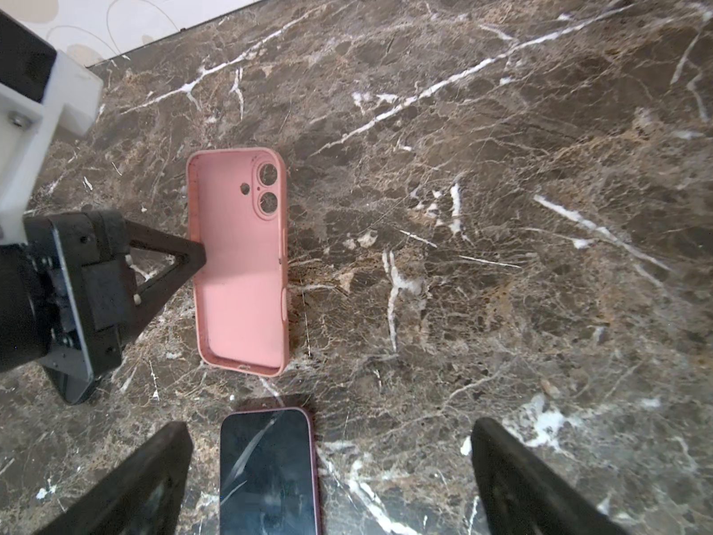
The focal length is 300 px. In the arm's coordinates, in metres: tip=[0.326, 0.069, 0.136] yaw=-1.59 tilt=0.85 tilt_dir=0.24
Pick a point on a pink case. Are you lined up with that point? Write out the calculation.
Pink case: at (239, 283)
Spot straight below the gripper: (378, 404)
Error right in the image ≈ -0.091 m
Error up in the image ≈ 0.077 m
Image right, in the arm's axes = (cos(yaw), sin(yaw)) = (cos(-1.59), sin(-1.59)) = (-0.019, -1.000)
Image up, in the arm's axes = (-sin(yaw), cos(yaw)) = (1.000, -0.019)
Move = error right · image right + error up · image up = -0.091 · (-0.019, -1.000) + 0.077 · (1.000, -0.019) = (0.079, 0.090) m
Goal = tip + move = (0.326, 0.069) + (0.079, 0.090) = (0.405, 0.159) m
Distance to move = √(0.079² + 0.090²) = 0.120 m
Lined up (within 0.02 m)? 0.120 ≥ 0.02, so no
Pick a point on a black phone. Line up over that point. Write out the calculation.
Black phone: at (269, 495)
Spot straight below the gripper: (378, 404)
Error right in the image ≈ -0.075 m
Error up in the image ≈ -0.053 m
Image right, in the arm's axes = (cos(yaw), sin(yaw)) = (cos(-1.59), sin(-1.59)) = (-0.019, -1.000)
Image up, in the arm's axes = (-sin(yaw), cos(yaw)) = (1.000, -0.019)
Move = error right · image right + error up · image up = -0.075 · (-0.019, -1.000) + (-0.053) · (1.000, -0.019) = (-0.052, 0.076) m
Goal = tip + move = (0.326, 0.069) + (-0.052, 0.076) = (0.274, 0.145) m
Distance to move = √((-0.052)² + 0.076²) = 0.092 m
Lined up before moving (within 0.02 m)? 0.092 ≥ 0.02, so no
